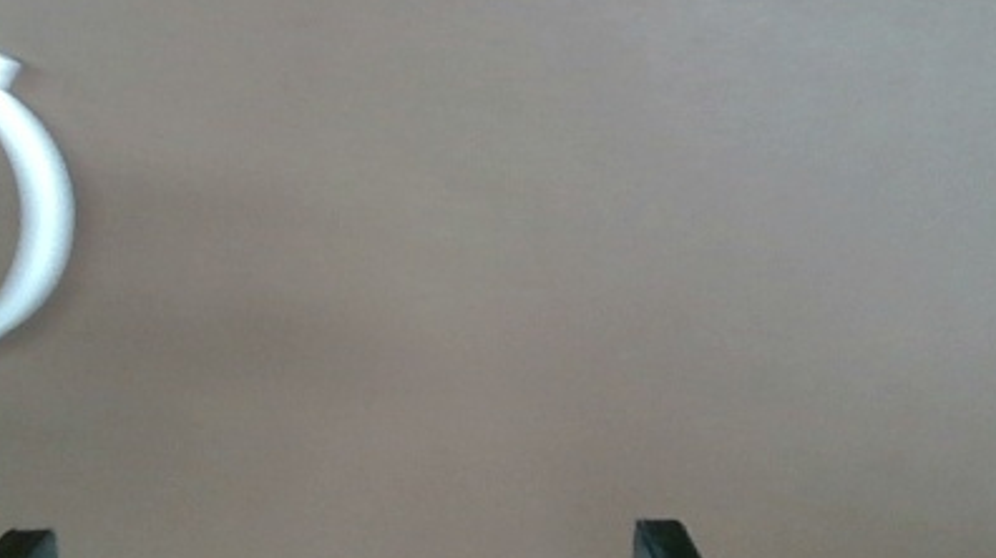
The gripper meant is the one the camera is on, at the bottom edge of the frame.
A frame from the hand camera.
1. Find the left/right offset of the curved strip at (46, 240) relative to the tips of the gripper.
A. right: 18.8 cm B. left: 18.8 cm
B
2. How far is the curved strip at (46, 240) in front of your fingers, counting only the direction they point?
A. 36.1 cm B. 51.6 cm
A
